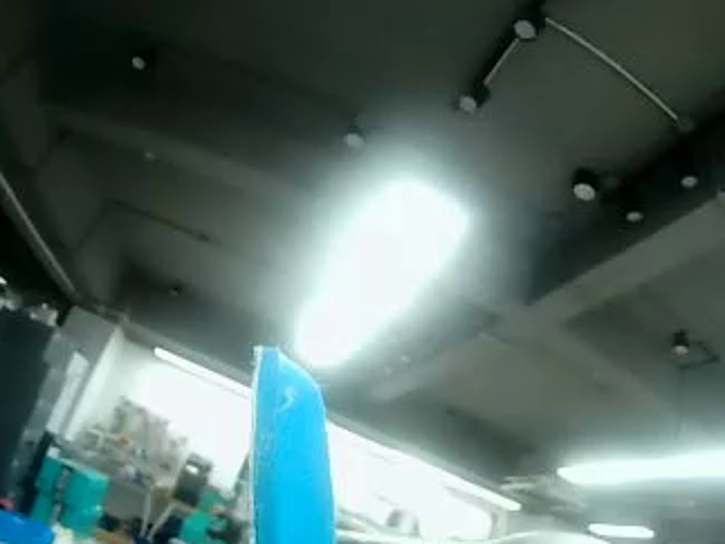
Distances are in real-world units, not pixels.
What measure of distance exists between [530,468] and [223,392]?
433.0cm

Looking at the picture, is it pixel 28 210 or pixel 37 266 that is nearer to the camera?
pixel 28 210

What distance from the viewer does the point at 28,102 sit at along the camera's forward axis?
2.803m

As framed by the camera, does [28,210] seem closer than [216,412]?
Yes

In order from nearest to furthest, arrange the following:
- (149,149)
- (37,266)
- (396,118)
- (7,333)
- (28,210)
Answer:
(7,333) < (396,118) < (149,149) < (28,210) < (37,266)

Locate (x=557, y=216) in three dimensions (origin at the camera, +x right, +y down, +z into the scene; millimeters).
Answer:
(1197, -390, 2764)

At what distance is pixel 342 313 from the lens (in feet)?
10.653

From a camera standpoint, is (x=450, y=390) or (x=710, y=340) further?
(x=450, y=390)

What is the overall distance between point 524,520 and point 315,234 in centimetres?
500.8

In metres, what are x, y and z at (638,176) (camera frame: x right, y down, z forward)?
(1.479, -0.601, 2.235)

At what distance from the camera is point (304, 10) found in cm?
217.4

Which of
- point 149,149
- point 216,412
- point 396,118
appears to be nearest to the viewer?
point 396,118

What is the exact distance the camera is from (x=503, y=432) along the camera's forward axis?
5.718 metres

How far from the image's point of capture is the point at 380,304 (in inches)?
115.20

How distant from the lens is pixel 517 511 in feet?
19.335

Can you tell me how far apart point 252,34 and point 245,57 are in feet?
0.624

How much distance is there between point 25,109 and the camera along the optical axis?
2.812 m

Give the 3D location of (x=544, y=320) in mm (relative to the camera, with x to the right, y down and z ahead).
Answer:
(1291, 286, 3197)

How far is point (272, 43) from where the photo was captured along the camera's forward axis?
7.950ft

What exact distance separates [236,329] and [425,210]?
4.653m

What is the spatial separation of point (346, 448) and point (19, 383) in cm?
489.1

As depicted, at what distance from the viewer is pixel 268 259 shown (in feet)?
15.063

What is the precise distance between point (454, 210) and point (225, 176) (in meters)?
1.861
